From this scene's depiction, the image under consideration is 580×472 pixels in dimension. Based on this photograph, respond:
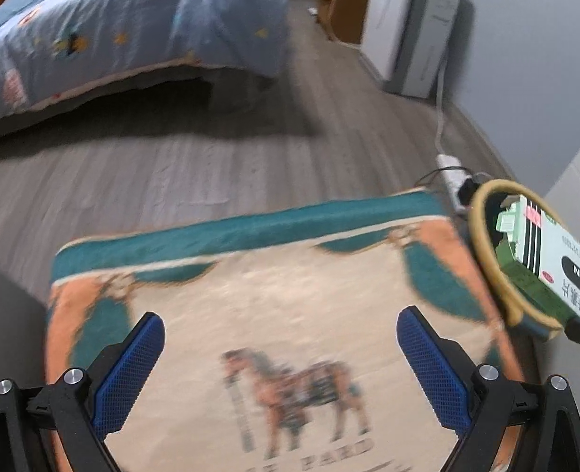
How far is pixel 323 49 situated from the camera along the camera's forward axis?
1296mm

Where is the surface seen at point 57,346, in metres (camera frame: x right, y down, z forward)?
(-0.245, 0.119, 0.219)

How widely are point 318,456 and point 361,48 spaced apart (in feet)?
5.05

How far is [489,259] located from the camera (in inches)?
11.64

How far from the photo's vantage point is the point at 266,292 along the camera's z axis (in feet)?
0.94

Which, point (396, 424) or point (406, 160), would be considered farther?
point (406, 160)

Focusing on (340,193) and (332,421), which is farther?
(340,193)

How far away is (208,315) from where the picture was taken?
0.883 ft

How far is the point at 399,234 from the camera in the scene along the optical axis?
32.5 cm

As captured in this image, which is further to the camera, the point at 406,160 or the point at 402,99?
the point at 402,99

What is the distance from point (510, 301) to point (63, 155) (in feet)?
3.79

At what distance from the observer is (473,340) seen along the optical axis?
0.849 ft

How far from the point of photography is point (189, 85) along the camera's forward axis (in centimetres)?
96.1

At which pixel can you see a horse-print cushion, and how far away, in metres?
(273,312), 0.278 metres

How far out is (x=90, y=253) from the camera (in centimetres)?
28.1

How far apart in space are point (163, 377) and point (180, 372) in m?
0.02

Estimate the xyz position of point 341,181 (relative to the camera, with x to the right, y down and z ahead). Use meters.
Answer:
(0.132, -0.137, 0.722)

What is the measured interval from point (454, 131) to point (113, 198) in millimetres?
1166
